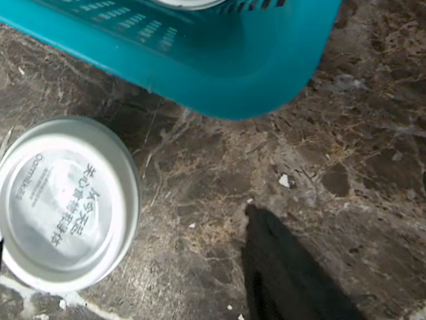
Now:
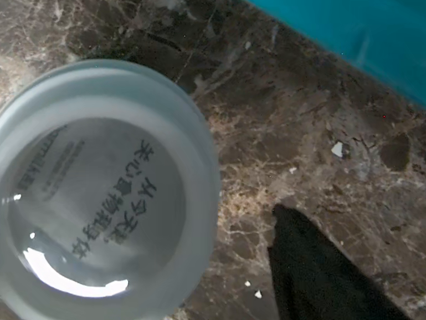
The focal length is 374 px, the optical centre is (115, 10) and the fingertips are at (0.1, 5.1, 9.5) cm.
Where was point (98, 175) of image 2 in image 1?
[62, 188]
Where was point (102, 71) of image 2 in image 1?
[64, 119]
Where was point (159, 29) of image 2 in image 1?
[129, 98]
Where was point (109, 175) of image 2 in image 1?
[69, 187]
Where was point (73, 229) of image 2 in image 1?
[50, 225]
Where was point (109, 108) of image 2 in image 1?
[64, 143]
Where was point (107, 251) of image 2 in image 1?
[72, 239]
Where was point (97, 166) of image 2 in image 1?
[62, 182]
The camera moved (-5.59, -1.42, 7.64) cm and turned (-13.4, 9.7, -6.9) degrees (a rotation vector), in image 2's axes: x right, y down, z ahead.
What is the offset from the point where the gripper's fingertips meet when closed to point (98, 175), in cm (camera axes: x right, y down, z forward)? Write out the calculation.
Same point in image 1: (62, 188)
Lens distortion: small
Without the rotation = (62, 188) rotated by (13.4, -9.7, 6.9) degrees = (-14, 84)
Shift in x = -14 - 98 = -112 px
Pixels from centre = -14 - 115 = -129 px
Depth = (focal length * move right - pixels from centre * move ahead) / shift = (374 * (-5.59) - (-129) * 7.64) / (-112) = (-2090.66 - (-985.56)) / (-112) = -1105.1 / (-112) = 9.9 cm
Right of the camera ~ -0.4 cm
Down from the camera ~ 4.0 cm
Offset = (right, down, depth) - fingertips = (-0.4, 4.0, 9.9) - (0.1, 5.1, 9.5) = (-0.5, -1.1, 0.4) cm
Would the fingertips close on that exact spot? maybe
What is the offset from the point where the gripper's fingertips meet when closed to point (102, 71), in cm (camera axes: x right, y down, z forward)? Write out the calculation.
Same point in image 1: (64, 119)
Lens distortion: small
Without the rotation = (64, 119) rotated by (13.4, -9.7, 6.9) degrees = (-7, 20)
Shift in x = -7 - 102 = -109 px
Pixels from centre = -7 - 115 = -122 px
Depth = (focal length * move right - pixels from centre * move ahead) / shift = (374 * (-5.59) - (-122) * 7.64) / (-109) = (-2090.66 - (-932.08)) / (-109) = -1158.58 / (-109) = 10.6 cm
Right of the camera = (x - centre x) * depth / focal length = (102 - 115) * 10.6 / 374 = -0.4 cm
Down from the camera = (y - centre y) * depth / focal length = (71 - 10) * 10.6 / 374 = 1.7 cm
Offset = (right, down, depth) - fingertips = (-0.4, 1.7, 10.6) - (0.1, 5.1, 9.5) = (-0.5, -3.4, 1.1) cm
Would the fingertips close on that exact spot? no
